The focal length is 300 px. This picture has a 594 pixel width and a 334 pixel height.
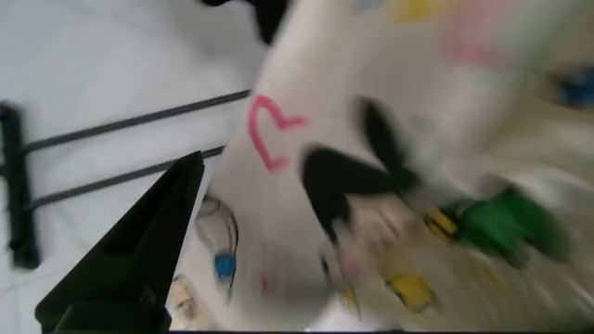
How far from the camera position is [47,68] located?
789 millimetres

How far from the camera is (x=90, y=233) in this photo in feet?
2.199

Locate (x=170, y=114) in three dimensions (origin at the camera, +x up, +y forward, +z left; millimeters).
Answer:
(144, 795, 331)

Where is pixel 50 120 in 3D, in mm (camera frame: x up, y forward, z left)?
(122, 744, 611)

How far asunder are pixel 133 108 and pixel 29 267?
421 millimetres

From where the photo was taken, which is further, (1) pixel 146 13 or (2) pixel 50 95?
(1) pixel 146 13

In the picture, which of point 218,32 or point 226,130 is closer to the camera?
point 226,130

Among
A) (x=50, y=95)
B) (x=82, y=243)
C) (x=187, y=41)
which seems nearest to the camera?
(x=82, y=243)

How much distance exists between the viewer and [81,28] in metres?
0.845

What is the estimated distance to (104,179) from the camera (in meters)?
0.715

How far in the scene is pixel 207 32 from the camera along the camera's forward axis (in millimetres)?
910

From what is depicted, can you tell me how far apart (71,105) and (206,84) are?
34.1 cm

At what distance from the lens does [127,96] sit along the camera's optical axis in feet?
2.619

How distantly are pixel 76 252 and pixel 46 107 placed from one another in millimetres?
385

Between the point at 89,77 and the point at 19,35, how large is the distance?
0.226 meters

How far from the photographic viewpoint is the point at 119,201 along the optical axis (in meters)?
0.703

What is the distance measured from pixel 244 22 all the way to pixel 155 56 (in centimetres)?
29.0

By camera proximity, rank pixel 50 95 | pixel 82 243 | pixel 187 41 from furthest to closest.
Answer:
pixel 187 41 → pixel 50 95 → pixel 82 243

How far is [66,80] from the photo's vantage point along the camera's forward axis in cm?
78.6

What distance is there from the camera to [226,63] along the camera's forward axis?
0.882 meters

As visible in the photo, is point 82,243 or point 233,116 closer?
point 82,243

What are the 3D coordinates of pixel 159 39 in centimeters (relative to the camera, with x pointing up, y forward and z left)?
(37.9, 87.4, 39.8)

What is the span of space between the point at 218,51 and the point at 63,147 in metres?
0.477
